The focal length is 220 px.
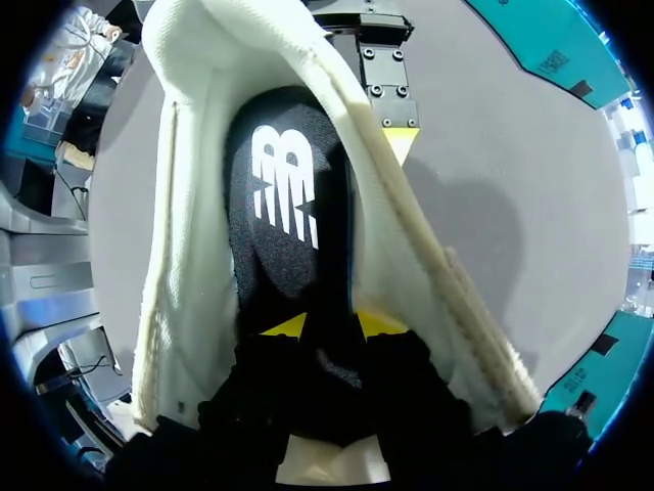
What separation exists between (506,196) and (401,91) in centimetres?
11.8

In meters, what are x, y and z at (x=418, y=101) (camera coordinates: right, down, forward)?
(0.065, -0.099, 0.130)

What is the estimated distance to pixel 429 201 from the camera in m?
0.129

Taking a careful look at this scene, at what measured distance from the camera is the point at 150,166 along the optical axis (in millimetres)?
150

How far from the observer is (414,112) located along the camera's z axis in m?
0.077

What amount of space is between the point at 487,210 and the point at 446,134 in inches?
2.44

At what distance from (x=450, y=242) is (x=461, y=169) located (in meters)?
0.053

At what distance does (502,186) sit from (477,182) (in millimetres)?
25

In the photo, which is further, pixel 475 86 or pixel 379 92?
pixel 475 86

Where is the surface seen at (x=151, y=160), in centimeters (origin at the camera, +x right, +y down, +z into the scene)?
(-17.9, -7.5, 15.0)

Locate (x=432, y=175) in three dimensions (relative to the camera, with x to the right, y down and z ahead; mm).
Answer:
(67, -40, 129)

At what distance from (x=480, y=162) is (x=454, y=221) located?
53mm

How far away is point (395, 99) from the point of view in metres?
0.077

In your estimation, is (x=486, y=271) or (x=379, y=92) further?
(x=486, y=271)

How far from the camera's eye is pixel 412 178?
0.131 meters

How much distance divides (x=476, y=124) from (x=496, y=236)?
0.289 ft

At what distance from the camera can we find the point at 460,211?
0.127 metres

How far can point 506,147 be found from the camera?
0.123 metres

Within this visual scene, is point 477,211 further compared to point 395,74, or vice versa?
point 477,211

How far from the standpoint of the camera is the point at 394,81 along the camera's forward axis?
0.076 m

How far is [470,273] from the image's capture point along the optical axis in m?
0.126
